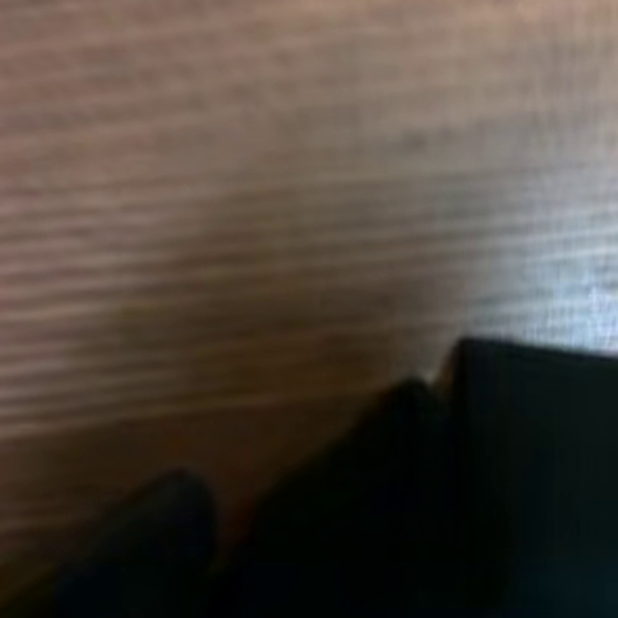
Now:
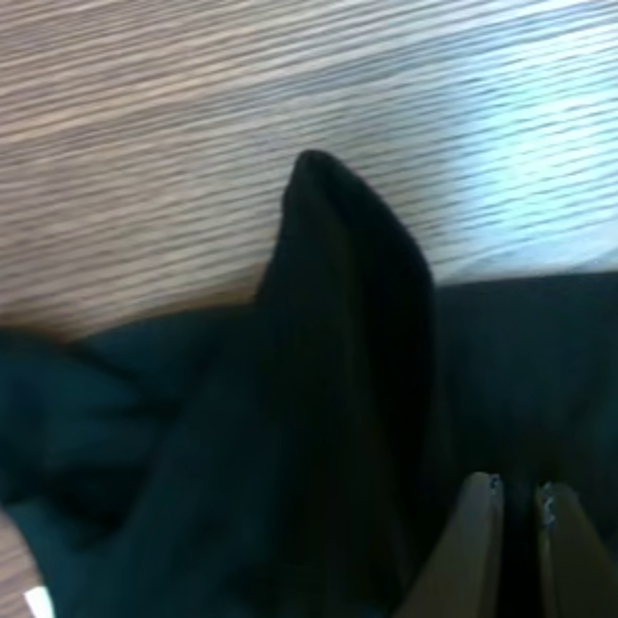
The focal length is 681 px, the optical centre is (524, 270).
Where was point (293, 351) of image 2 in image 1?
out of view
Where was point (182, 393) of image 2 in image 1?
out of view
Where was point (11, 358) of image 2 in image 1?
out of view
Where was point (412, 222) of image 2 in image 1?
out of view
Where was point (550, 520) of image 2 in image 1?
on the gripper
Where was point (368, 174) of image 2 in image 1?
out of view
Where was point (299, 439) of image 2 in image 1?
out of view
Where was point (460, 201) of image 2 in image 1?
out of view
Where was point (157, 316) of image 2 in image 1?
out of view
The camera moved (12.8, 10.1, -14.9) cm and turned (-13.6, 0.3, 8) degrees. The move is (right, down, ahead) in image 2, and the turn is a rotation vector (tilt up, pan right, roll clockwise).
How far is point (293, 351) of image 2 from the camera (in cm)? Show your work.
Same point in image 1: out of view, so can't triangulate
Depth ≈ 27.2 cm
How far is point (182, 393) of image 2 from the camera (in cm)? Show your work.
Same point in image 1: out of view, so can't triangulate
Depth ≈ 27.2 cm
